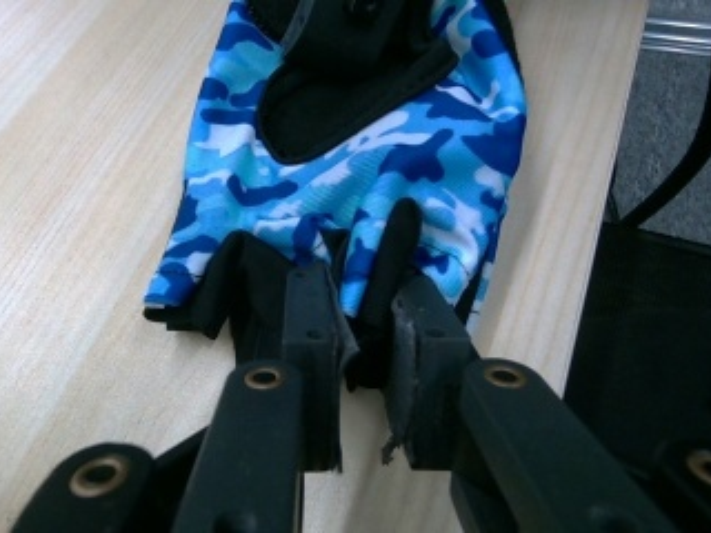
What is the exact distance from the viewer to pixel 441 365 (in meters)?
0.072

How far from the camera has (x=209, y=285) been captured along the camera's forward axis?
93mm

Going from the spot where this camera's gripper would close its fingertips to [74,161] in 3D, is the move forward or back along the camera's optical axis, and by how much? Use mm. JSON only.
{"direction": "forward", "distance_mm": 37}

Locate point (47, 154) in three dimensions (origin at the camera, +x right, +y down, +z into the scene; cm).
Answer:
(-10.3, -3.8, 15.3)

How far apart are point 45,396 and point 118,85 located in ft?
0.358

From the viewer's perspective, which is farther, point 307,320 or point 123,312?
point 123,312

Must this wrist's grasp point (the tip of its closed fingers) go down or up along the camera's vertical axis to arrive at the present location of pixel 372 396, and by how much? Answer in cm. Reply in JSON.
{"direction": "down", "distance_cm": 2.1}

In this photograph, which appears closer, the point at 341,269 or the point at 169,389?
the point at 341,269

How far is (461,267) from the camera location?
0.306ft

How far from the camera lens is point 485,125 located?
0.094 meters

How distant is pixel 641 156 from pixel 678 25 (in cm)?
37.7

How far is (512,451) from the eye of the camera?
0.179 feet

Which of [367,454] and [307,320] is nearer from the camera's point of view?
[307,320]

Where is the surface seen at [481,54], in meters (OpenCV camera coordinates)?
(0.027, -0.045, 0.105)

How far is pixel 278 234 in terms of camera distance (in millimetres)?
95

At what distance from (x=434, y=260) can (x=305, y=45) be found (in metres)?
0.051

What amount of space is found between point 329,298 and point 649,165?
104.1cm

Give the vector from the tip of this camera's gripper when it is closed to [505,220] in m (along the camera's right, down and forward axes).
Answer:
(0.038, -0.019, 0.014)

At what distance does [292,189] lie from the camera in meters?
0.097

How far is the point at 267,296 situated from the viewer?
0.093 meters

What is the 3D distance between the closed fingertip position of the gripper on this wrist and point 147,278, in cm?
5.9

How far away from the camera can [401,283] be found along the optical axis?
0.088 meters

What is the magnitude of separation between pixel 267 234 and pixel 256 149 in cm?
2.3

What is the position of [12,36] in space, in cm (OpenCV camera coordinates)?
(-13.9, -9.4, 18.4)

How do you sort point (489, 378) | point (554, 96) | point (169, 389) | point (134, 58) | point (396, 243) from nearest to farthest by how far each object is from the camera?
point (489, 378), point (396, 243), point (169, 389), point (554, 96), point (134, 58)

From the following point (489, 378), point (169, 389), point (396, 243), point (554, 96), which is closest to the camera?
point (489, 378)

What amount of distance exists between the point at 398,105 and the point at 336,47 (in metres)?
0.017
